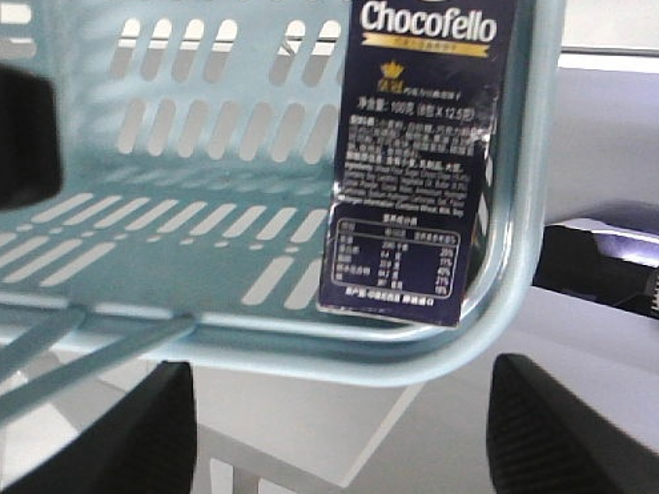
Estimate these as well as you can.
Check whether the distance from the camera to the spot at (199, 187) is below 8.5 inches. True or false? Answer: False.
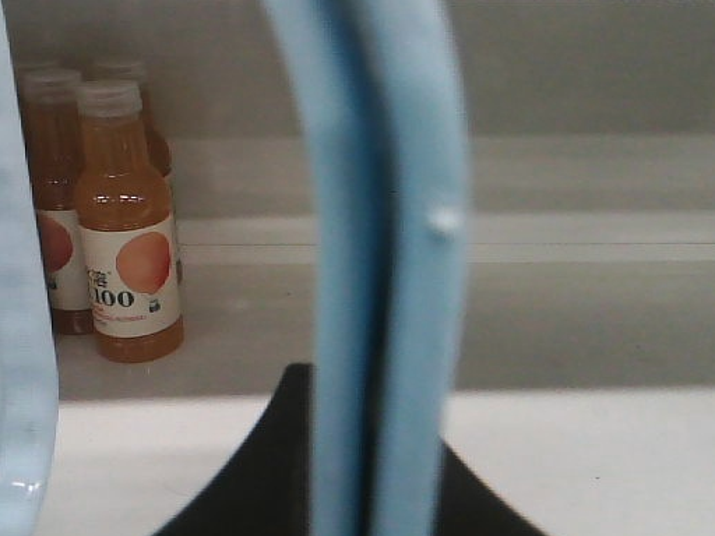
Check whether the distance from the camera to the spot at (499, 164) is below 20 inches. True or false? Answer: False.
